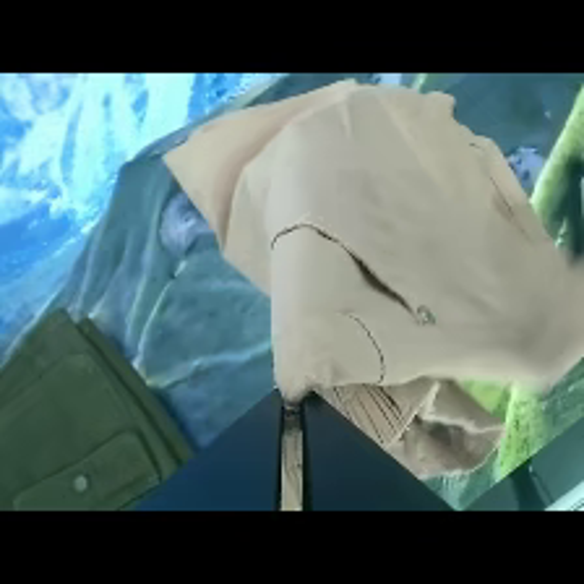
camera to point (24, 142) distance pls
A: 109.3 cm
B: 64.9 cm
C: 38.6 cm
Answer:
B
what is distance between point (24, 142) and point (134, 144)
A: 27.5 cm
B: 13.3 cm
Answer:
B
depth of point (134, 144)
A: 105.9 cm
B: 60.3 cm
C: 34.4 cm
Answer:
B
